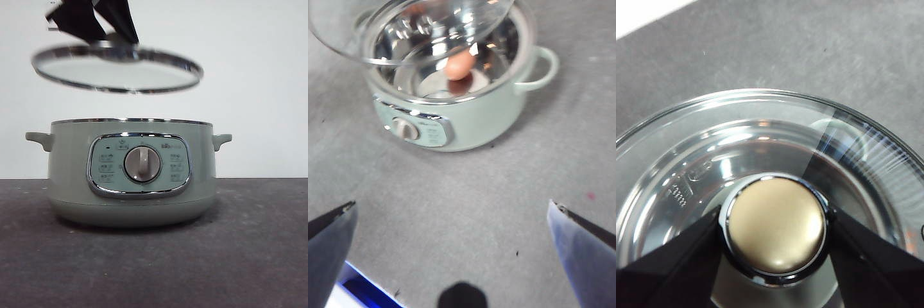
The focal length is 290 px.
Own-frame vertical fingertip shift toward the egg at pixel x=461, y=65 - Up
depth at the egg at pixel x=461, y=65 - 18.5 inches
